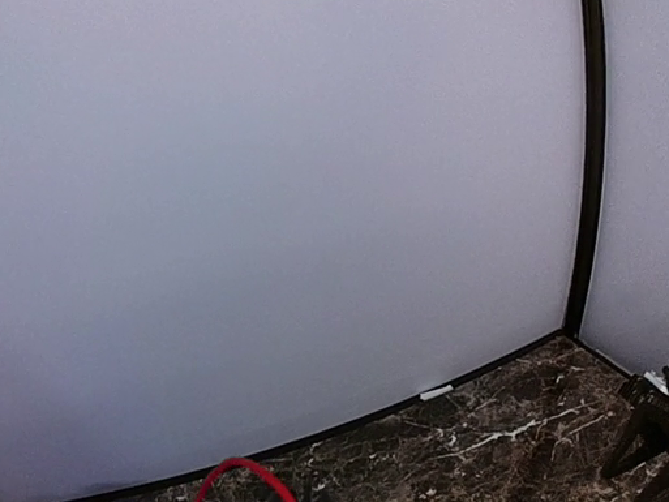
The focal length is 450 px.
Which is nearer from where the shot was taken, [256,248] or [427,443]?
[256,248]

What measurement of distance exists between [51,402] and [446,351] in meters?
0.64

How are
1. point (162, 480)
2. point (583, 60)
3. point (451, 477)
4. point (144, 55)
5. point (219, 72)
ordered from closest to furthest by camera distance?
point (144, 55)
point (219, 72)
point (451, 477)
point (162, 480)
point (583, 60)

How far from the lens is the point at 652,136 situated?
629mm

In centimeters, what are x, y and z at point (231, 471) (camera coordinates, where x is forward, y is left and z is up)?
(61.0, 15.2, -33.5)

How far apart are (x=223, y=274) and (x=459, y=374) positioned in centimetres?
49.8

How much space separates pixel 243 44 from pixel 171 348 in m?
0.39

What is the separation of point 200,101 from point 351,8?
0.718ft

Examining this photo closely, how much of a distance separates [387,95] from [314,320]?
1.056 feet

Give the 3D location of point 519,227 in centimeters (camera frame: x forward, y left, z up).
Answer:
(73.8, -32.4, 4.3)

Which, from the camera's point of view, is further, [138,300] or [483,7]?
[483,7]

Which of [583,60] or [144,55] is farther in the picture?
[583,60]

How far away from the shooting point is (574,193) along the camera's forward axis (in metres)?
0.78

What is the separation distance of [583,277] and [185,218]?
78.0 centimetres

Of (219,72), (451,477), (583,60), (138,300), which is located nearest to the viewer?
(219,72)

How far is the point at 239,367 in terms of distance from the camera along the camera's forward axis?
23.69 inches

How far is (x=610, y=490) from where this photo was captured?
0.49 meters

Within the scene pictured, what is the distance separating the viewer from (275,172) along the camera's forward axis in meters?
0.53

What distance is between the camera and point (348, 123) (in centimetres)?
55.0

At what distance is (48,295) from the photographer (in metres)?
0.46

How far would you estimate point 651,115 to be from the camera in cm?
62.0

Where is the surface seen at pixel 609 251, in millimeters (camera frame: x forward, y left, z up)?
(782, -551, 6)

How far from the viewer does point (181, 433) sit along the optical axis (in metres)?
0.60
